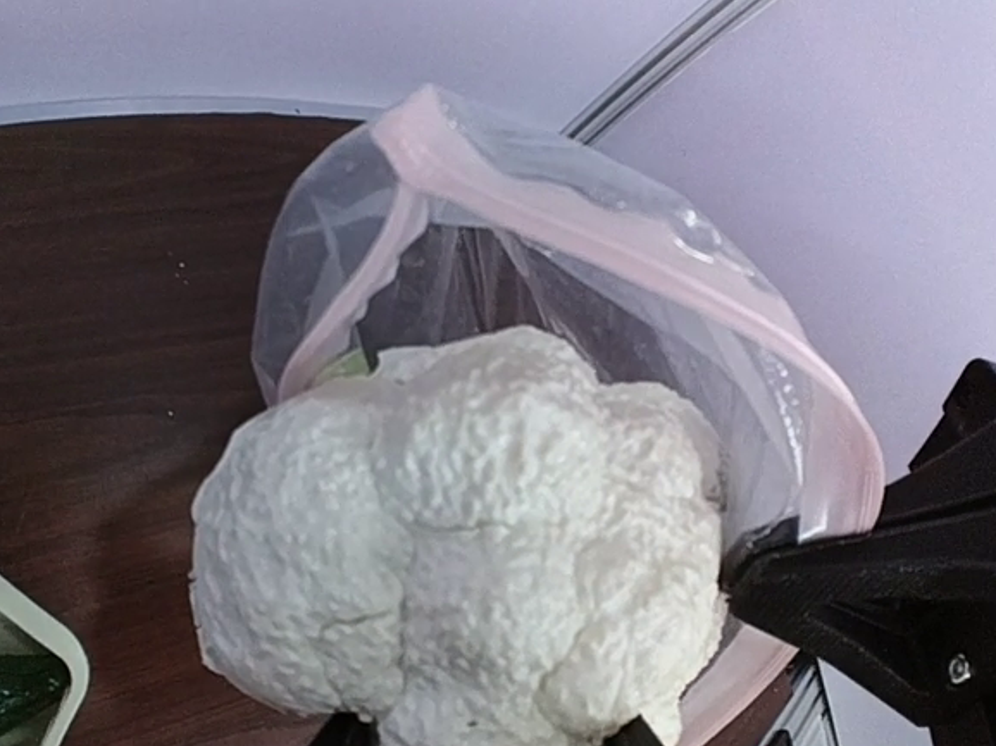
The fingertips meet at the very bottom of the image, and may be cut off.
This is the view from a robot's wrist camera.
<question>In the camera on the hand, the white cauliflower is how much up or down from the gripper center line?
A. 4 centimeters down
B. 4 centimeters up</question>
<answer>B. 4 centimeters up</answer>
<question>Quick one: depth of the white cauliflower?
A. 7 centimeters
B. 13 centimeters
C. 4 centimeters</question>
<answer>A. 7 centimeters</answer>
